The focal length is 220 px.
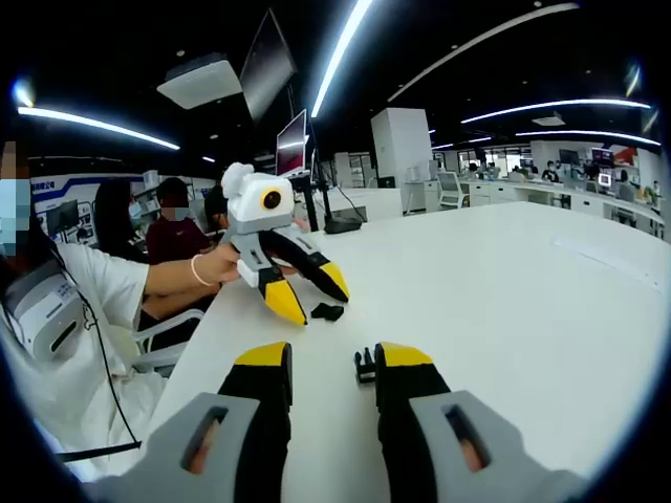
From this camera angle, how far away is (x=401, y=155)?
176.80 inches

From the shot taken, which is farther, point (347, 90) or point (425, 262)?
point (347, 90)

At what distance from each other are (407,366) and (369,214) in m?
2.127

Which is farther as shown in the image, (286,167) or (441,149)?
(441,149)

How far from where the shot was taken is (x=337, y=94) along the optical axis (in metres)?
3.681

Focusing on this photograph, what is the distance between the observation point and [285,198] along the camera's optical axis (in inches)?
10.12

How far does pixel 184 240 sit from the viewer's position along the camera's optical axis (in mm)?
1162

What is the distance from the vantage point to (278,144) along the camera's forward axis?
95.8 cm

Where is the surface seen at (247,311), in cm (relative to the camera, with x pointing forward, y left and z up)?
(23.6, 10.0, -7.0)

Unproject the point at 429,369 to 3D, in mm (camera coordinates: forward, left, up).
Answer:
(78, -40, -50)

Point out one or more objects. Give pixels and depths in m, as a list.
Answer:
- prong (363, 365): 0.136 m

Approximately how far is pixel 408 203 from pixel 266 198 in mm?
4860

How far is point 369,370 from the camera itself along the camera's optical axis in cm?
12.8

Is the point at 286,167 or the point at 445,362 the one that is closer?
the point at 445,362

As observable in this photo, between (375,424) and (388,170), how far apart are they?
5403 mm

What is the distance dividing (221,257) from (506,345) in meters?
0.318

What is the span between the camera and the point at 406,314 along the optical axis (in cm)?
19.1

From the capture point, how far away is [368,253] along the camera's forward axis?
1.239 feet
